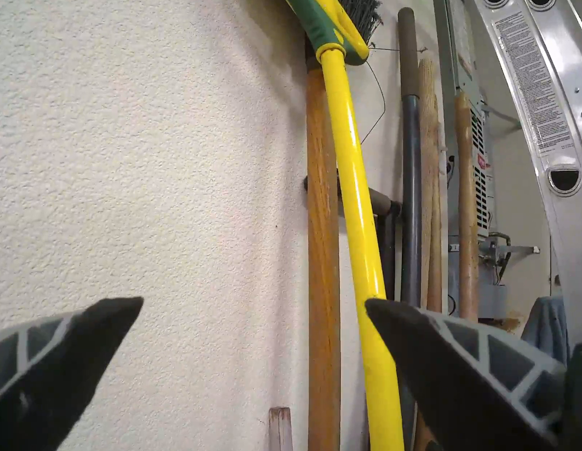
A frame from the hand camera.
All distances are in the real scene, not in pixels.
distance the point at (x=414, y=33) to the point at (x=401, y=325) = 748 mm.
distance the point at (x=289, y=26) to the point at (x=544, y=128) = 368 mm.
distance the point at (x=461, y=274) to the point at (x=302, y=335) = 320 mm.
camera-to-point at (x=401, y=325) distance = 97 mm.
closest between the point at (x=47, y=191) and the point at (x=289, y=26) = The point at (x=47, y=191).
